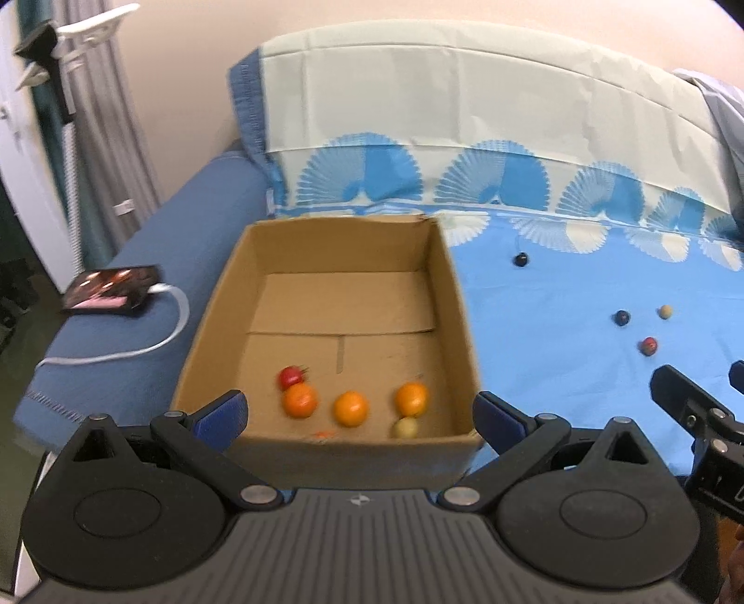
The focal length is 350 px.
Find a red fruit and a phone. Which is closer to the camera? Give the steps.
Red fruit: pixel (291, 377), depth ≈ 39.1 cm
Phone: pixel (112, 290), depth ≈ 34.1 cm
Compare the depths: 34.1 < 39.1
Closer to the camera: phone
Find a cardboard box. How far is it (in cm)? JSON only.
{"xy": [219, 320], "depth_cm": 38.8}
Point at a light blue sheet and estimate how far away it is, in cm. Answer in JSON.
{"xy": [558, 349], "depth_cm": 45.4}
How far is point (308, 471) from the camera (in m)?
0.296
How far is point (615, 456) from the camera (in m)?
0.073
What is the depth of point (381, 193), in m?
0.707
